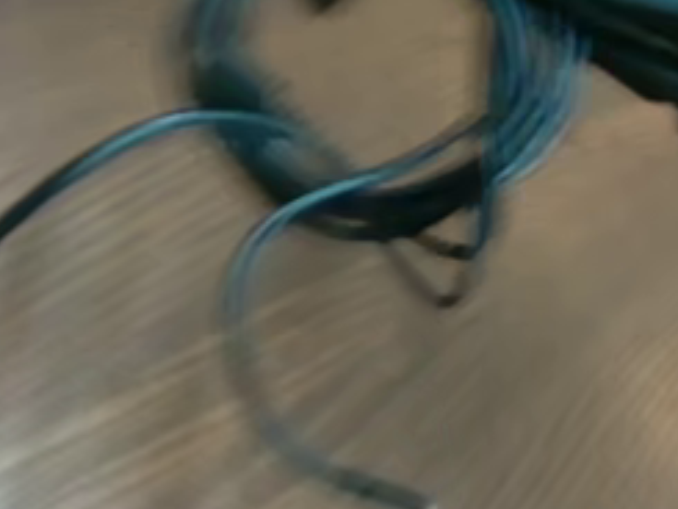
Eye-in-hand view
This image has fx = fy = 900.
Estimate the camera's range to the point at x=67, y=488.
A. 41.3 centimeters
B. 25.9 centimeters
A.
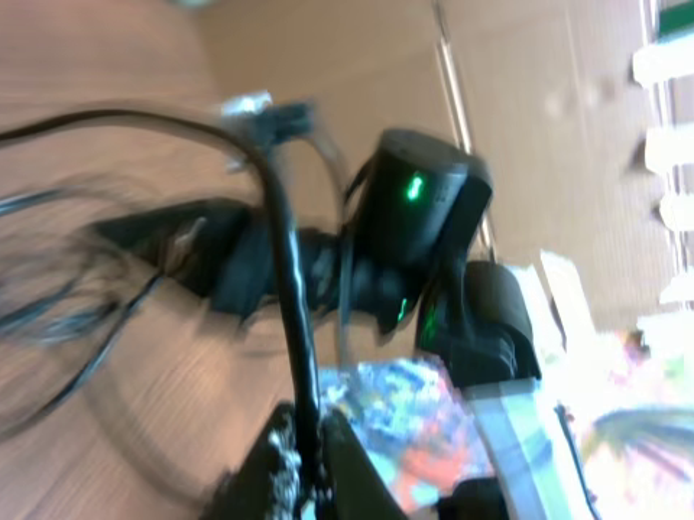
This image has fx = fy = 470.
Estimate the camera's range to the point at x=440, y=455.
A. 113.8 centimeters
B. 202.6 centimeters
A.
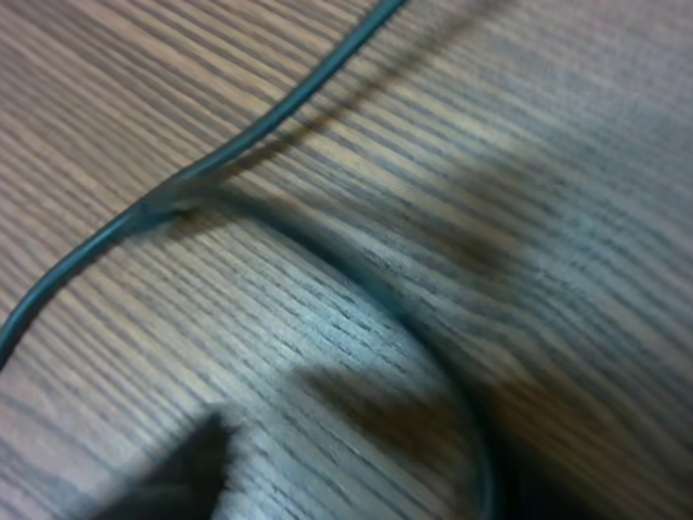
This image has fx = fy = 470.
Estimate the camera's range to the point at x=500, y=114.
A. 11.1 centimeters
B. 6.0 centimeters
A.
